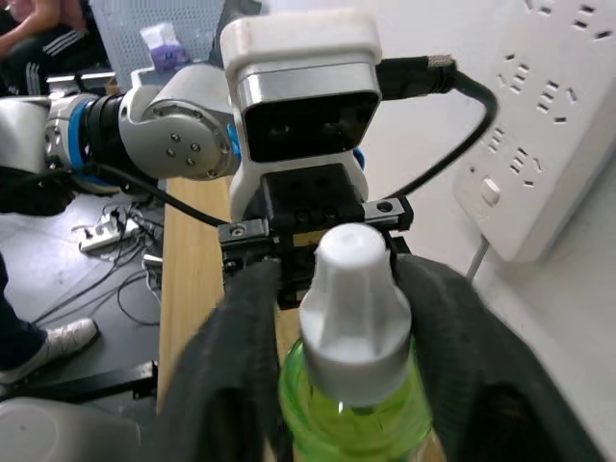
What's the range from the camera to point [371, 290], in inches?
3.1 in
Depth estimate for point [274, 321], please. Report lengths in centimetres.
7.6 cm
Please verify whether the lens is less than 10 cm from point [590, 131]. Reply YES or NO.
NO
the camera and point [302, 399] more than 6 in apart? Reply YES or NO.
NO
